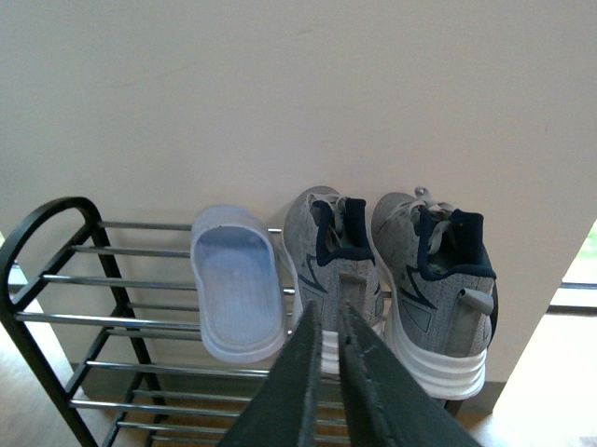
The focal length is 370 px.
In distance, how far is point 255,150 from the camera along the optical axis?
0.492 meters

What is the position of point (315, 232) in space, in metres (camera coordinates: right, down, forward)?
(0.015, 0.004, 0.329)

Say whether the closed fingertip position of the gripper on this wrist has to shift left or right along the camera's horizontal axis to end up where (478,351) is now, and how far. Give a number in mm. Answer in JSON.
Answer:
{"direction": "right", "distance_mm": 121}

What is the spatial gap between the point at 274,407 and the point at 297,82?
0.434m

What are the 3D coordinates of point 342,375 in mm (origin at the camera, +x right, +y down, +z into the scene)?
(11, 36, 89)

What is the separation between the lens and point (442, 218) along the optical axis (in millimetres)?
337

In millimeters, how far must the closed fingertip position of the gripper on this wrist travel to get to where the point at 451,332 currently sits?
193

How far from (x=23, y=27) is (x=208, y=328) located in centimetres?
40.5

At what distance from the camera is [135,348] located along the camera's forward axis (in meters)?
0.694

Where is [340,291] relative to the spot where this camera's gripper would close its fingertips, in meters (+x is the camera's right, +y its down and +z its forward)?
(0.023, 0.024, 0.169)

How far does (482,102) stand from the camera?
44.5 cm

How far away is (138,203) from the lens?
53.7 cm

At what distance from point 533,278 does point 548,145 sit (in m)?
0.224

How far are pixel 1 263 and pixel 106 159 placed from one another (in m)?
0.190

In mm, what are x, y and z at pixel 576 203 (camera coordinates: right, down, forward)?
(386, -34, 512)

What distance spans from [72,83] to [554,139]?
23.86 inches

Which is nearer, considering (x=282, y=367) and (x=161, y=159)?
(x=282, y=367)

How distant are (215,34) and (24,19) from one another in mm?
216

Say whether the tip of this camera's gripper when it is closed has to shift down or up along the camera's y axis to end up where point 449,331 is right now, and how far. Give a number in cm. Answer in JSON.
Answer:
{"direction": "down", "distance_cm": 5.0}

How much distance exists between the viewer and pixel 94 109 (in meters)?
0.470

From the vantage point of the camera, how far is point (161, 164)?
50.6 centimetres

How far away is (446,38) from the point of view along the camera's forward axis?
0.411 meters

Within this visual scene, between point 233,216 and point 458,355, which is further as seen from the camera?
point 233,216

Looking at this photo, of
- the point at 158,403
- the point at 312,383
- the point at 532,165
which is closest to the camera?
the point at 312,383

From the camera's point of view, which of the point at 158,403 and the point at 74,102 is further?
the point at 158,403

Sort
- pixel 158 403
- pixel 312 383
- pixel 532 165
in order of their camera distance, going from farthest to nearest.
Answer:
pixel 158 403 → pixel 532 165 → pixel 312 383

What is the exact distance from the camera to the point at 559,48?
0.410 m
